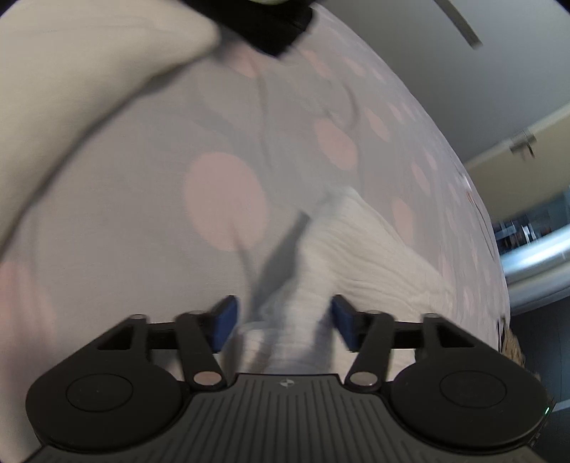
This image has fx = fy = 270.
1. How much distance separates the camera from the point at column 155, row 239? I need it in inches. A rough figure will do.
5
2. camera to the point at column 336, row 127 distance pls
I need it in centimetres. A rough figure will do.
31
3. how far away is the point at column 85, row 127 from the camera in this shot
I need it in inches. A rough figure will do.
4
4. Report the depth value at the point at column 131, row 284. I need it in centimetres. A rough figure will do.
12
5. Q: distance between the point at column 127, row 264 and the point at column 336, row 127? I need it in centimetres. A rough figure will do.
28
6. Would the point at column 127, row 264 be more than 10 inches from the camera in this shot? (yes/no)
no
